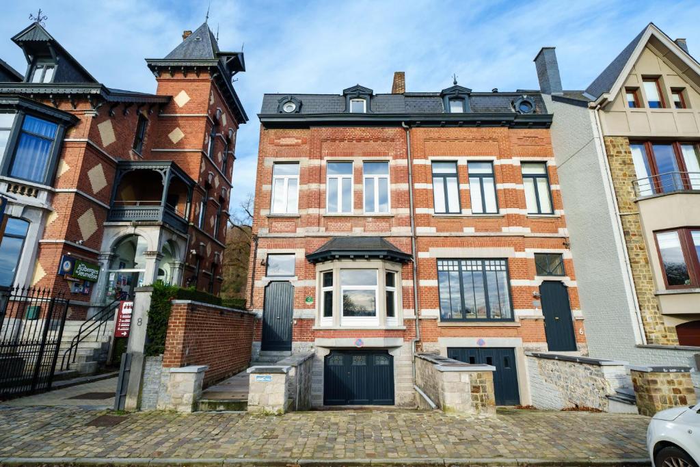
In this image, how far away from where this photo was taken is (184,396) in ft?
23.3

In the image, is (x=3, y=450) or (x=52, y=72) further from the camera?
(x=52, y=72)

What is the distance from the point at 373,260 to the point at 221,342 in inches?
221

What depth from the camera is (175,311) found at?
24.6 feet

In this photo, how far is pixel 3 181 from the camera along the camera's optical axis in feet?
40.6

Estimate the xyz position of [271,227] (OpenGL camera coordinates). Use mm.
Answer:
(-3142, 247, -13023)

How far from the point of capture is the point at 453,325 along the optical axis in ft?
39.2

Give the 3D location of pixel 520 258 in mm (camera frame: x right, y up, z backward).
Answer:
(6645, -959, -12641)

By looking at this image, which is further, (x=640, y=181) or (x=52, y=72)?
(x=52, y=72)

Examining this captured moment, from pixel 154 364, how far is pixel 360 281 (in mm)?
6710

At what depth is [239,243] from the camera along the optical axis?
34.3m

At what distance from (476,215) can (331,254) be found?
20.1 ft

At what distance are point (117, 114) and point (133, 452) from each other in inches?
635

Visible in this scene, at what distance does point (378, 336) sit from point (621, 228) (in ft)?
30.4

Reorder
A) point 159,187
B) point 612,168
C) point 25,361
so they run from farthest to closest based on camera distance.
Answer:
point 159,187 → point 612,168 → point 25,361

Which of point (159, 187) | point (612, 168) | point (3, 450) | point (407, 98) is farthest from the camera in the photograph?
point (159, 187)

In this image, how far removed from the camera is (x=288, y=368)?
291 inches

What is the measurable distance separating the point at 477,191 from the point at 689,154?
26.0 ft

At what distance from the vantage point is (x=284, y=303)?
1242 cm

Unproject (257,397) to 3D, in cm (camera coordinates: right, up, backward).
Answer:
(-202, -359, -709)

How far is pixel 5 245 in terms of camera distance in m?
12.1

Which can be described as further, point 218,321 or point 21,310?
point 21,310

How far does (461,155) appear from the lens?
544 inches
